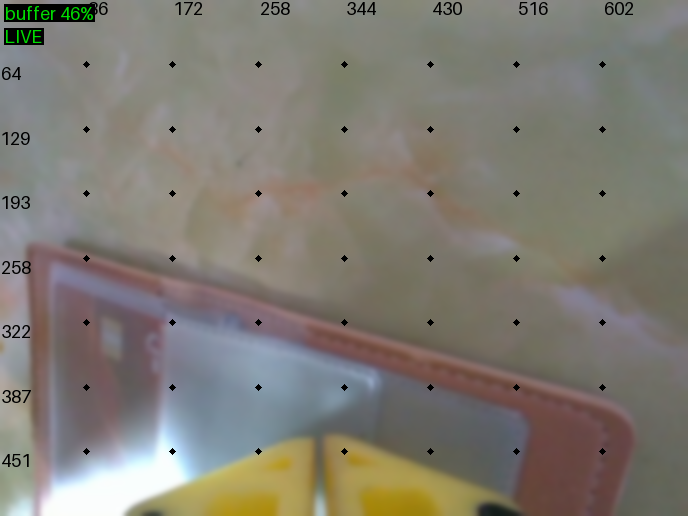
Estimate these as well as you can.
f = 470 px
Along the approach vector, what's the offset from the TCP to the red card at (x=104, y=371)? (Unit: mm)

41

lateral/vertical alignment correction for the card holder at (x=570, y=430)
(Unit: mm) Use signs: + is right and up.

42, 16

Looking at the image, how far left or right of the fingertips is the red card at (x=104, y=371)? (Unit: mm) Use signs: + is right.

-61

